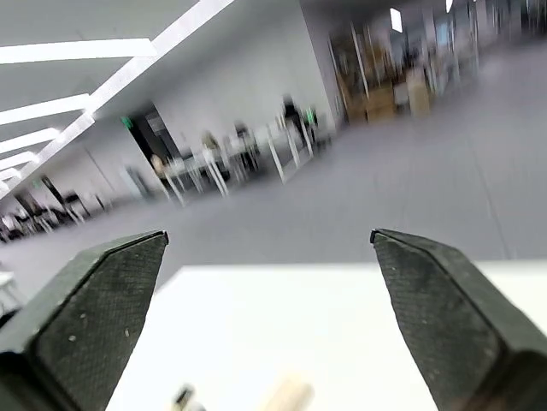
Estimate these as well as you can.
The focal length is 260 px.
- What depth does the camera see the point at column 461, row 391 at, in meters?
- 0.058 m
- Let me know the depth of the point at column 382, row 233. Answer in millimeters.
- 95 mm
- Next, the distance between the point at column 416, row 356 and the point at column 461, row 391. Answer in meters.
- 0.018 m
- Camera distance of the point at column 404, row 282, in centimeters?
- 7.9 cm
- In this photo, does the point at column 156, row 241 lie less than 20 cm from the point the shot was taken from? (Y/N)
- Y
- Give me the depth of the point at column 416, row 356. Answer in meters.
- 0.075 m
